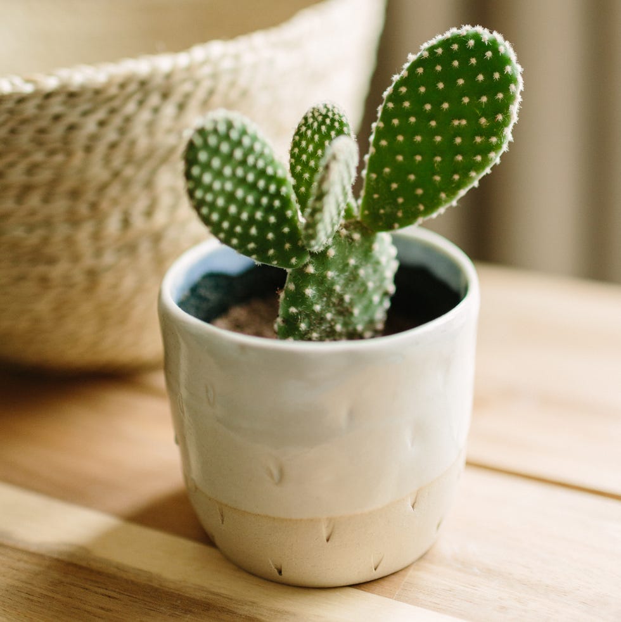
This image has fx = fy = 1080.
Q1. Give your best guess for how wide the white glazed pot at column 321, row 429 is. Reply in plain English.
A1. roughly 8cm

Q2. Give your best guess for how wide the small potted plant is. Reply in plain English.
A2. roughly 8cm

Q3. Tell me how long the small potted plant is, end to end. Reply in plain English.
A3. 14cm or so.

